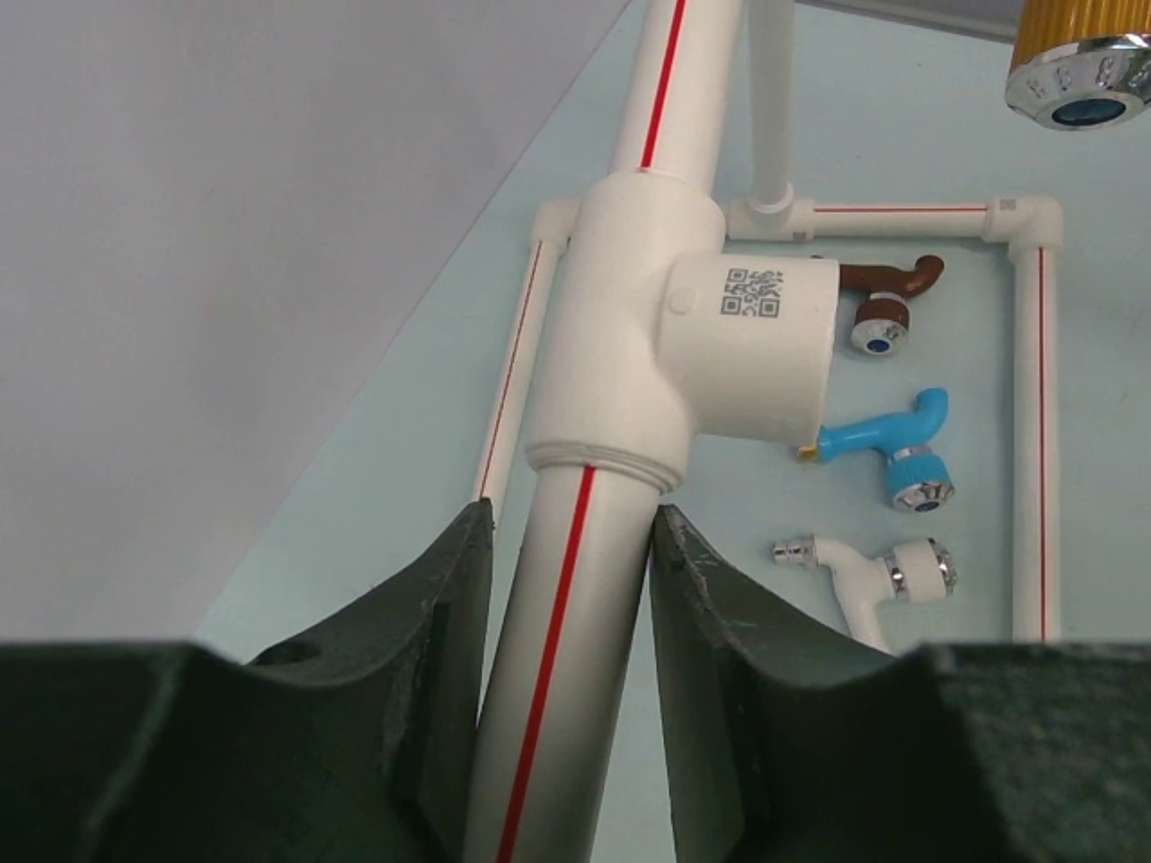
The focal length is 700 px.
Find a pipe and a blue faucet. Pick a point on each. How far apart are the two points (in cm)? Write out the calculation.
Pipe: pixel (558, 214), depth ≈ 62.0 cm
Blue faucet: pixel (921, 486), depth ≈ 45.3 cm
Offset in the image plane ≈ 33.2 cm
Depth offset = 62.0 − 45.3 = 16.7 cm
Total distance = √(offset in the image plane² + depth offset²) = √(33.2² + 16.7²) = 37.2 cm
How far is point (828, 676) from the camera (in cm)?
6.4
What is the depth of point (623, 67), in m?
0.688
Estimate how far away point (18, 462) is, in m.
0.427
